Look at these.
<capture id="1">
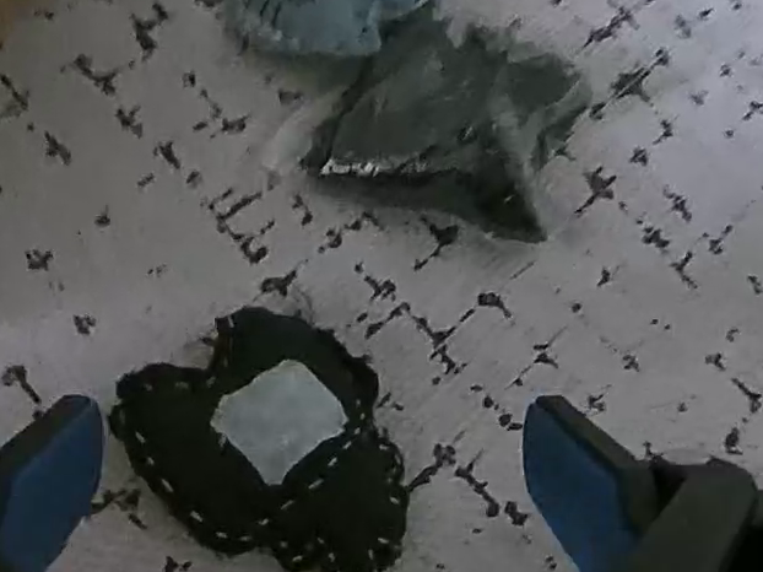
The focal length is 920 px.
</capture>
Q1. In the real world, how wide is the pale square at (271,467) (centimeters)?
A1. 2.3 centimeters.

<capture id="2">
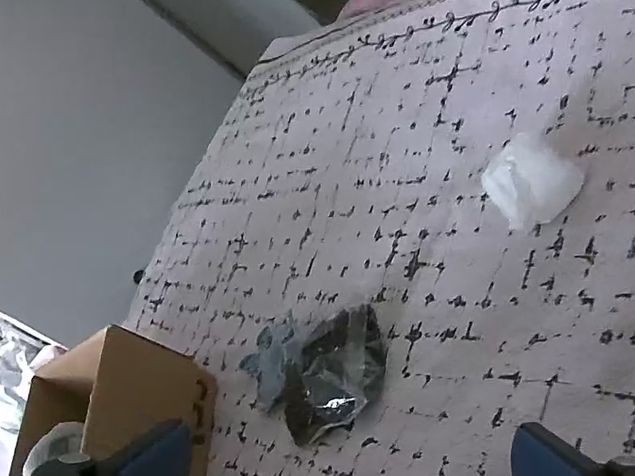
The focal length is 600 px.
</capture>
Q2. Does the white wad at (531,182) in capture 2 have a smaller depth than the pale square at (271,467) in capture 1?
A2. No.

